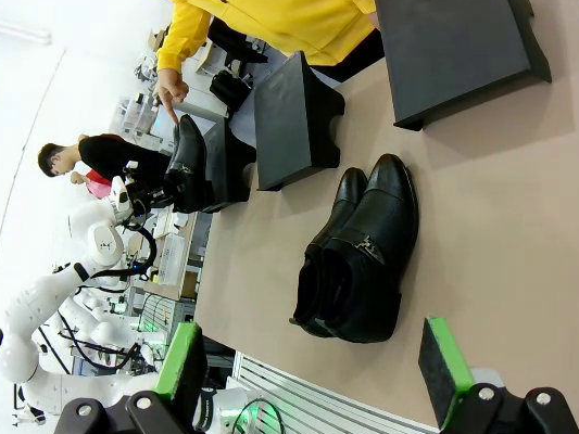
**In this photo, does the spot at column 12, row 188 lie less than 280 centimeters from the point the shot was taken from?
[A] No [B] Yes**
A

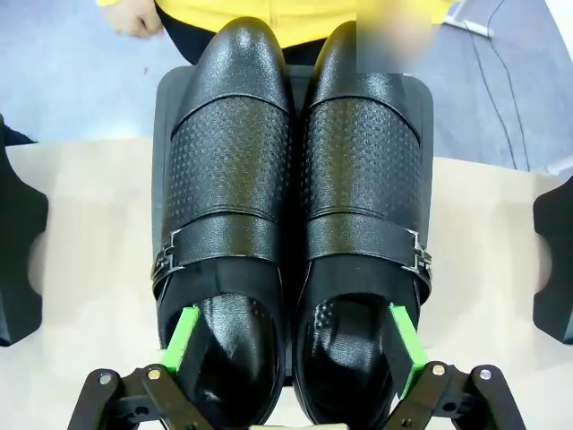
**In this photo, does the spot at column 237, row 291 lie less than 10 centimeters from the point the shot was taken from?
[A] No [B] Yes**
A

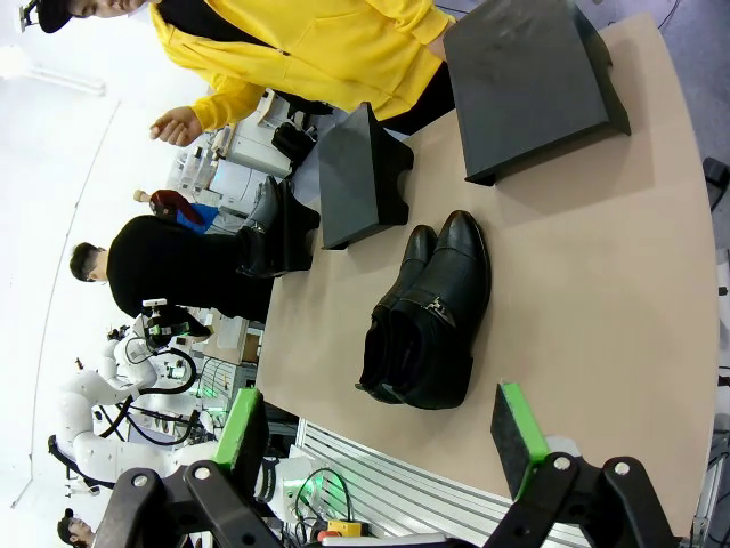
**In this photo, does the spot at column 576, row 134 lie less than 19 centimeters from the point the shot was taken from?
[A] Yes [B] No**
B

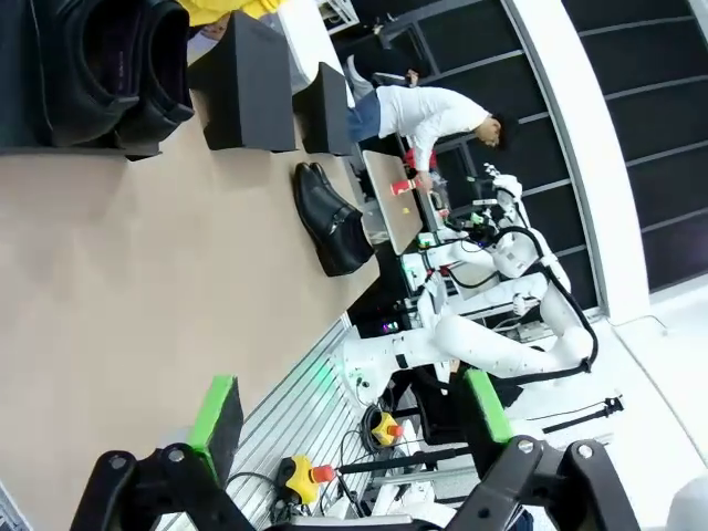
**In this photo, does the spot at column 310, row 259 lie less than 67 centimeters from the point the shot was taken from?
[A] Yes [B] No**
B

